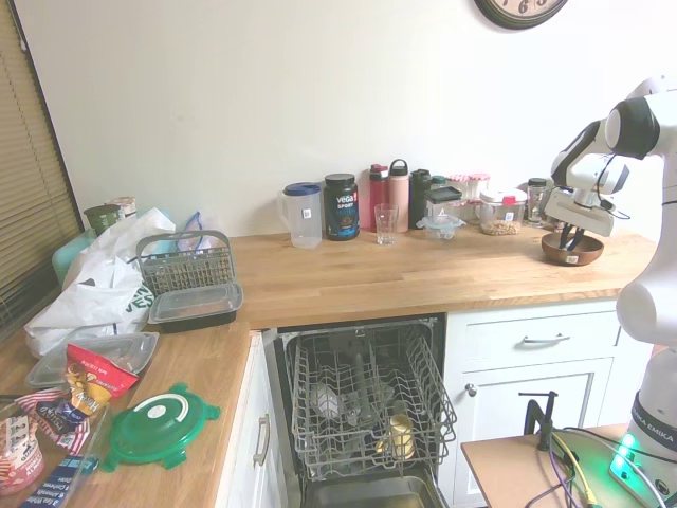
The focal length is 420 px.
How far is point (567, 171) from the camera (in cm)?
109.4
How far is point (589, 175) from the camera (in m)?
1.08
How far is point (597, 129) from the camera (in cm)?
94.1
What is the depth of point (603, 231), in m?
1.20
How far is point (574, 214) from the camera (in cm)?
124.8
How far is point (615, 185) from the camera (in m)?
1.07
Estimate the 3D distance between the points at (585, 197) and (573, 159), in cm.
21.1
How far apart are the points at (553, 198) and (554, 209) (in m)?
0.03
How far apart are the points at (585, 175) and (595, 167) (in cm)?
2.7
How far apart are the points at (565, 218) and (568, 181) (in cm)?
19.3
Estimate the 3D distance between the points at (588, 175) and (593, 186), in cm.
3.7
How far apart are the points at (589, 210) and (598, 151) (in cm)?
30.9
